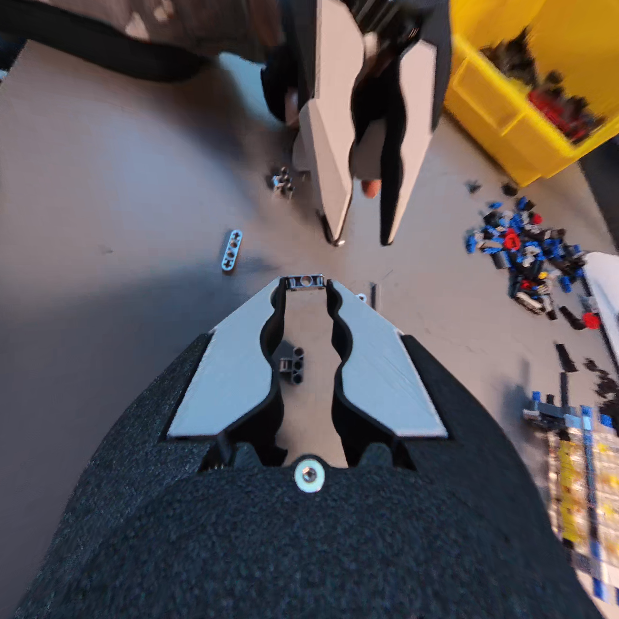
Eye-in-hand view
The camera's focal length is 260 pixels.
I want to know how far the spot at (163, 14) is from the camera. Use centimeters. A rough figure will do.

20 cm

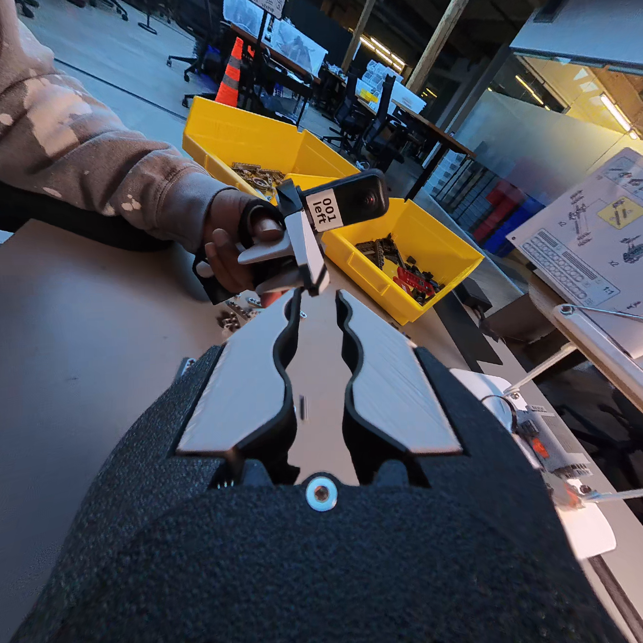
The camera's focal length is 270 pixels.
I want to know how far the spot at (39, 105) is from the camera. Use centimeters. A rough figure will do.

23 cm

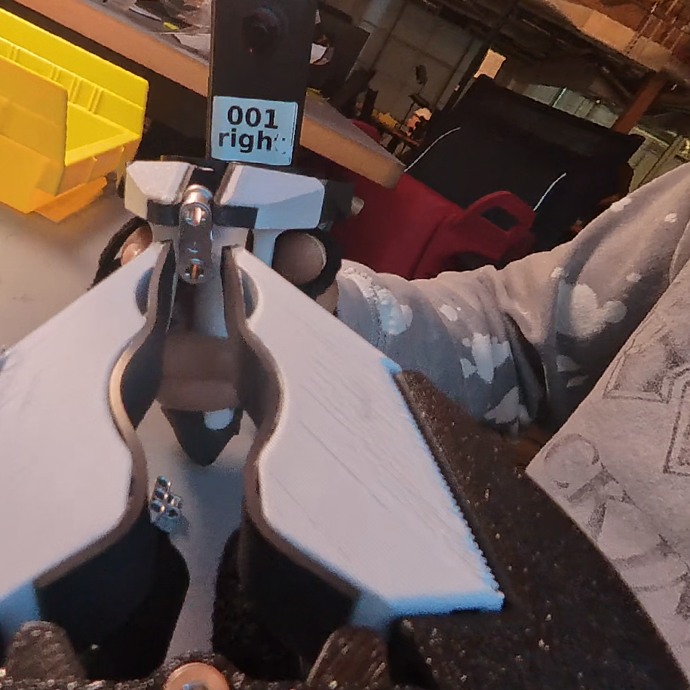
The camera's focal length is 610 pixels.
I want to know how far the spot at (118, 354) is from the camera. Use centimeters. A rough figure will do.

9 cm

